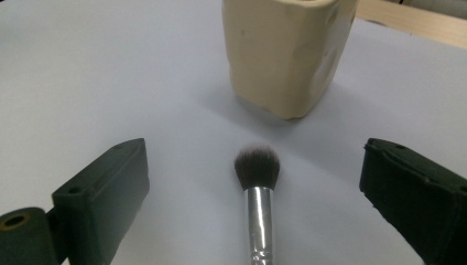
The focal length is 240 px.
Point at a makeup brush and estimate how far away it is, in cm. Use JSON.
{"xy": [257, 161], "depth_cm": 17.1}
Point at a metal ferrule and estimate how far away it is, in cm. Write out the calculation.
Position in the image: (258, 194)
Endpoints: (248, 226), (272, 225)
Apparent size = √((272 - 248)² + (226 - 225)²) = 24 px
Physical size ≈ 1.6 cm
Depth = focal length × physical size / apparent size = 240 × 1.6 / 24 = 16.0 cm
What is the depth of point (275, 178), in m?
0.172
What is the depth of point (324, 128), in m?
0.211
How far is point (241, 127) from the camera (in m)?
0.219
